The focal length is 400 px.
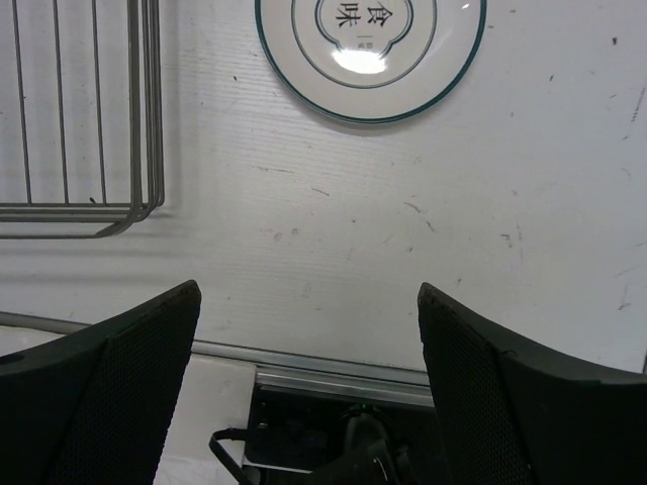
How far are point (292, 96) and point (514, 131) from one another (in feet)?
0.620

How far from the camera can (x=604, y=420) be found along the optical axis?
52mm

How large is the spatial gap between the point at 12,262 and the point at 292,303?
24.7 centimetres

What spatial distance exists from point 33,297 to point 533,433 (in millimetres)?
401

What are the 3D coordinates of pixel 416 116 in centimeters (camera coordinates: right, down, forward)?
(7.7, -11.0, 33.0)

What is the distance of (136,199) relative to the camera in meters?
0.333

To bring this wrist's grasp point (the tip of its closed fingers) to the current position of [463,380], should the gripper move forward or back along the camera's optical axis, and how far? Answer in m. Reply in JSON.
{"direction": "back", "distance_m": 0.049}

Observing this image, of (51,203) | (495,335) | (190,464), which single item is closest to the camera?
(495,335)

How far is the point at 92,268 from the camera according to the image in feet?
1.121

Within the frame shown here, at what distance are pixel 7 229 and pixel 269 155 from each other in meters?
0.236

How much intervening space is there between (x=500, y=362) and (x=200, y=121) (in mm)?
314

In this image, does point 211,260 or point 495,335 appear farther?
point 211,260

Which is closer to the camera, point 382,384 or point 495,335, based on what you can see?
point 495,335

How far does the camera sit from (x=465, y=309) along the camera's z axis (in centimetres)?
11.5

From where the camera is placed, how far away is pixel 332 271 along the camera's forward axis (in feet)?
1.127

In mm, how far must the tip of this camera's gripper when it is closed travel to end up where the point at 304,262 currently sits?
193

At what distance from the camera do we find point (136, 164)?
33.3 cm

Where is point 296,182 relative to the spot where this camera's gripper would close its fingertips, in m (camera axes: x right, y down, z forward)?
(-0.017, -0.073, 0.186)

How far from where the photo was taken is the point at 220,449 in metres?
0.335

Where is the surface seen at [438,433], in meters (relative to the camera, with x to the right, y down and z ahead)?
(0.101, 0.164, 0.348)

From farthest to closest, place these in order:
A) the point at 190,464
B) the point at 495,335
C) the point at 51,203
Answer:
the point at 190,464, the point at 51,203, the point at 495,335

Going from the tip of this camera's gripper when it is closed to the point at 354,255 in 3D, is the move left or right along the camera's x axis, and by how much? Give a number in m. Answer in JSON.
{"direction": "right", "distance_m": 0.033}

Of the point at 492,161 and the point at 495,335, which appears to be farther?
the point at 492,161

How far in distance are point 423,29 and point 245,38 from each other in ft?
0.479

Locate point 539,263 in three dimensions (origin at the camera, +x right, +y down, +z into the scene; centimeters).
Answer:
(18.9, 1.3, 34.4)

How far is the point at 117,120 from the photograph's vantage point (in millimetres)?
329

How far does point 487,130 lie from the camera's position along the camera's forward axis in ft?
1.090
